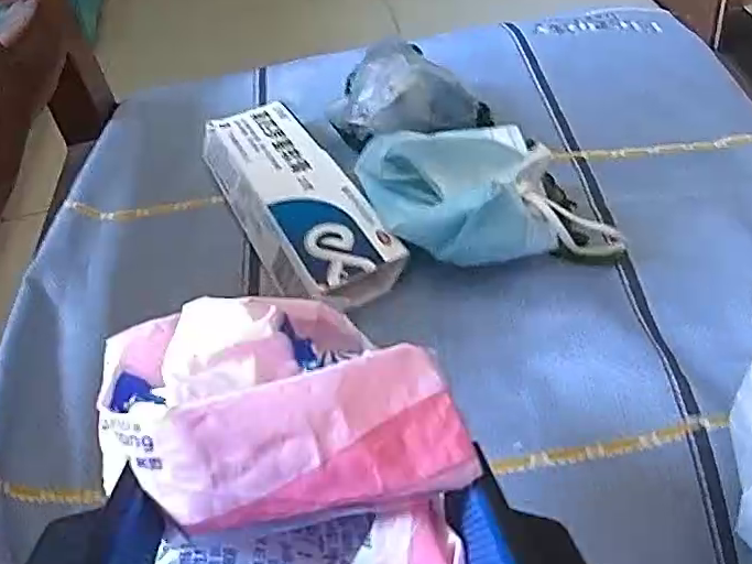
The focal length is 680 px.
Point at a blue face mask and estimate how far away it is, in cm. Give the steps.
Position in the image: (461, 196)
Endpoints: (483, 128), (492, 263)
Span in pixels = √((492 - 483)² + (263 - 128)²) = 135 px
Real span ≈ 5.2 cm
Distance from the camera = focal length × real span / span in pixels = 680 × 5.2 / 135 = 26.2 cm
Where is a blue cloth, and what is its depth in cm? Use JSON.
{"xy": [596, 380], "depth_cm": 23.3}
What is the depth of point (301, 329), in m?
0.120
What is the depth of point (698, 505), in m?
0.193
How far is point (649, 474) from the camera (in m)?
0.206
